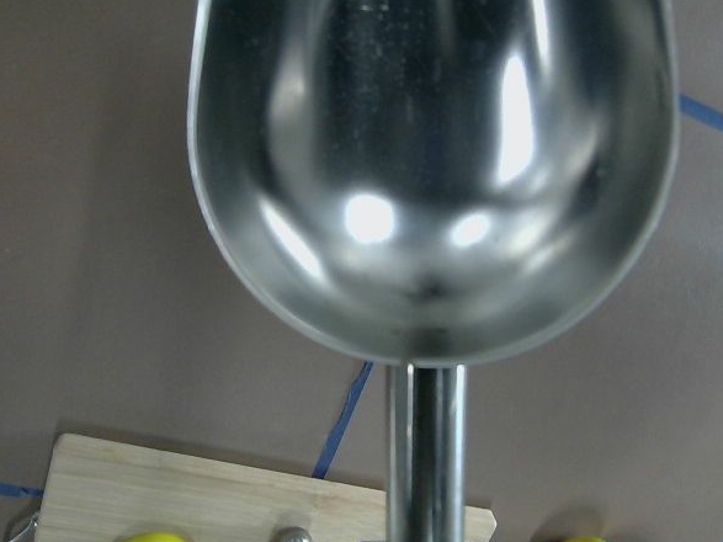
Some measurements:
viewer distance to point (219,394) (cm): 39.2
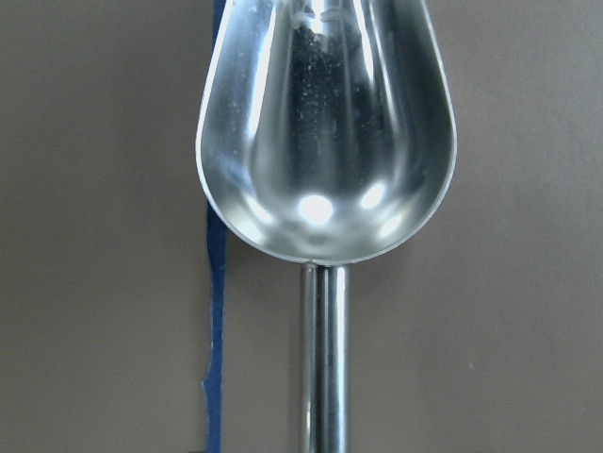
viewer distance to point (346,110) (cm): 19.6
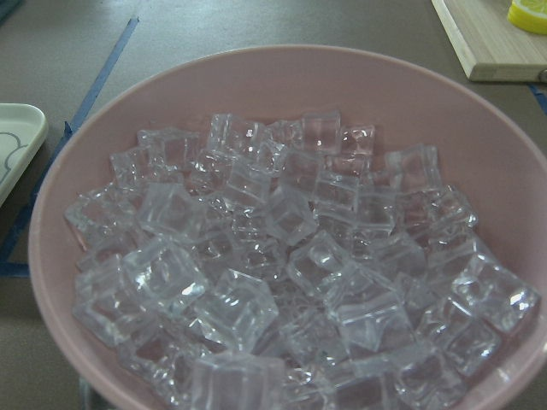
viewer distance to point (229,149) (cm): 22.1
